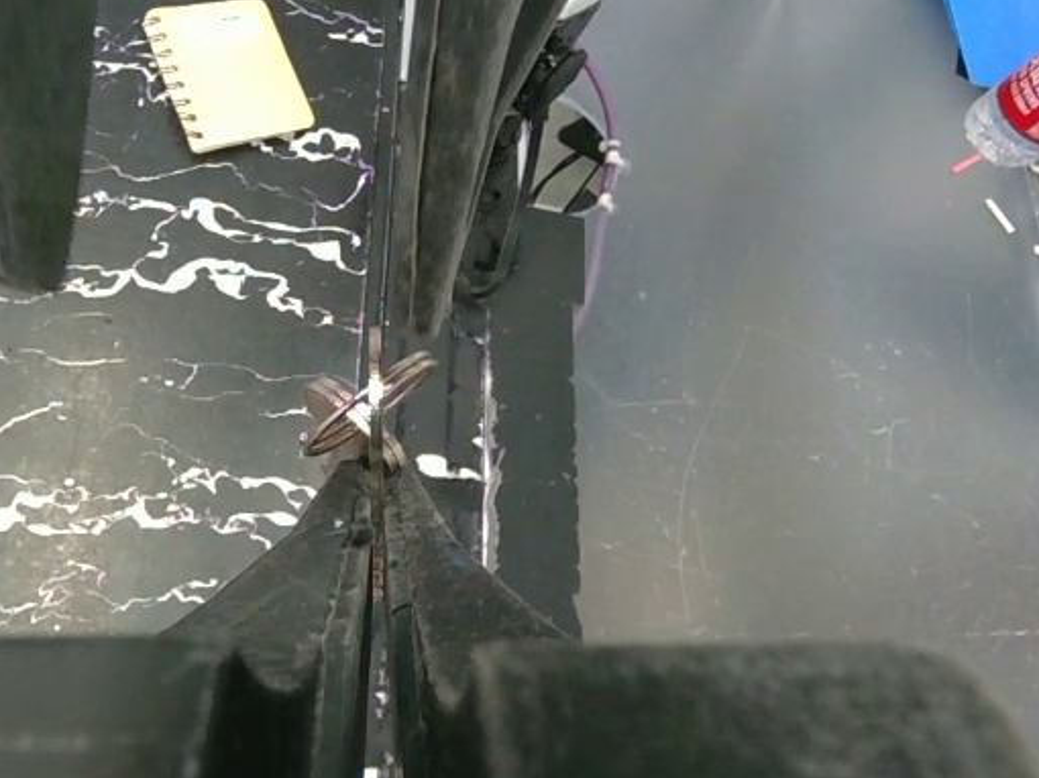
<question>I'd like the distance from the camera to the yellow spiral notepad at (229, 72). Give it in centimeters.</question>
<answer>55.2</answer>
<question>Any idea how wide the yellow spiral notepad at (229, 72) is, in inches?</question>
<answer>3.2</answer>
